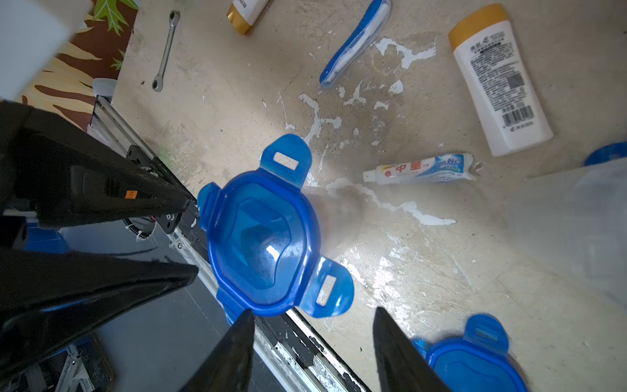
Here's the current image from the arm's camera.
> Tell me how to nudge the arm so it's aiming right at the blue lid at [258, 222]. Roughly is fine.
Left 3 centimetres and up 1 centimetre.
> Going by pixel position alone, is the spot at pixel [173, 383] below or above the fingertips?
The spot at pixel [173, 383] appears below the fingertips in the 2D image.
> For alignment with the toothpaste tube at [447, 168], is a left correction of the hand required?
No.
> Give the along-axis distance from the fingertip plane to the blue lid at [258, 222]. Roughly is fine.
~5 centimetres.
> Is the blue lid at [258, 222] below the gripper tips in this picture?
No.
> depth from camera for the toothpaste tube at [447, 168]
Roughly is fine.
~21 centimetres.
